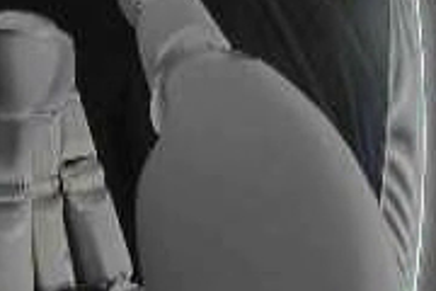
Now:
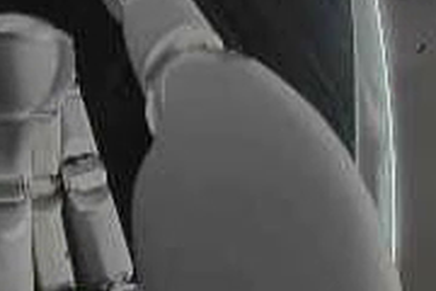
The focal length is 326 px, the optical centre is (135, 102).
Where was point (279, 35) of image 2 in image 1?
[317, 3]
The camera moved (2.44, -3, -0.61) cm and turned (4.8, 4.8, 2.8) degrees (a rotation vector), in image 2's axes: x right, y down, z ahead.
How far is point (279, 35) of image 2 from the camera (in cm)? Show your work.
Match in image 1: (317, 3)
Lens distortion: too large to triangulate
Depth ≈ 141.7 cm
